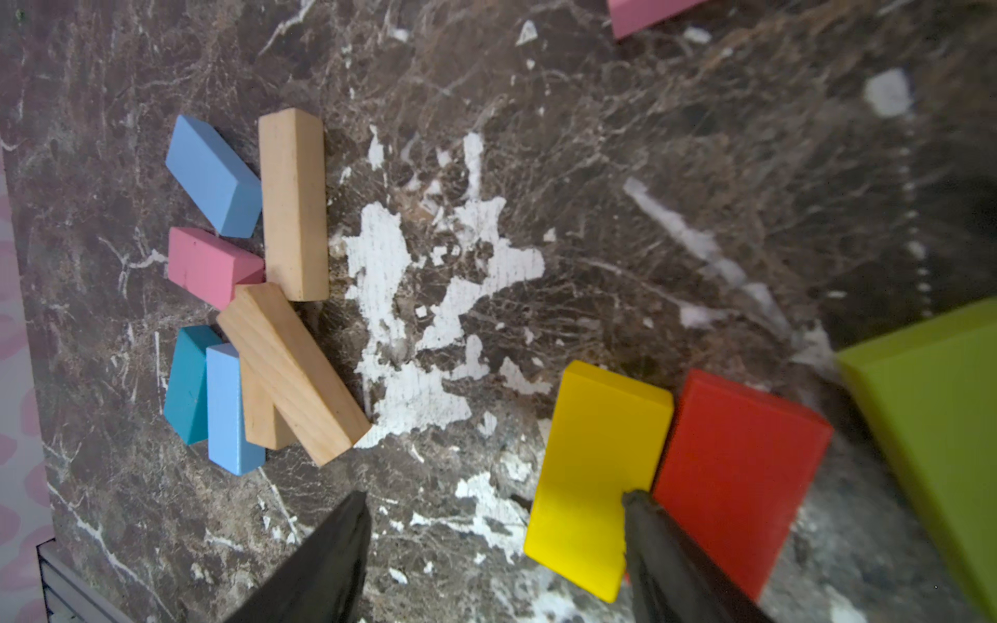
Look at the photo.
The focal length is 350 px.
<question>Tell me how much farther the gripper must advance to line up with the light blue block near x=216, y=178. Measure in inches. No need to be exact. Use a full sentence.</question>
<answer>The fingertips would come level with the light blue block near x=216, y=178 after a forward move of 5 inches.</answer>
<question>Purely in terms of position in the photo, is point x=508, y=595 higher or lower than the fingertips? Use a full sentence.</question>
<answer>Point x=508, y=595 is lower in the photo.</answer>
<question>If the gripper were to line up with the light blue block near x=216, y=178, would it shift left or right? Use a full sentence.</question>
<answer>The lateral correction needed for the light blue block near x=216, y=178 is to the left.</answer>
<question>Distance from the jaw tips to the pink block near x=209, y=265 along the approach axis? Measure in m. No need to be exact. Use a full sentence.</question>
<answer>The axial distance from the jaws to the pink block near x=209, y=265 is 0.11 metres.</answer>
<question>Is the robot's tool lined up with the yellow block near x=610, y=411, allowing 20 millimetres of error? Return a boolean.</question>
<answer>false</answer>
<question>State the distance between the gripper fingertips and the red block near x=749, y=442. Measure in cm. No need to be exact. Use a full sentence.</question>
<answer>The red block near x=749, y=442 is located 7 centimetres from the end effector's fingertips.</answer>
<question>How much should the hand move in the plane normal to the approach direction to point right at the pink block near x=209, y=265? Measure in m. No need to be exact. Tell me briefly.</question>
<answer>You'd move 0.15 metres to the left and 0.03 metres up.</answer>
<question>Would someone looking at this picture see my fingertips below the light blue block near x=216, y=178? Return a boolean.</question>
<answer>True.</answer>
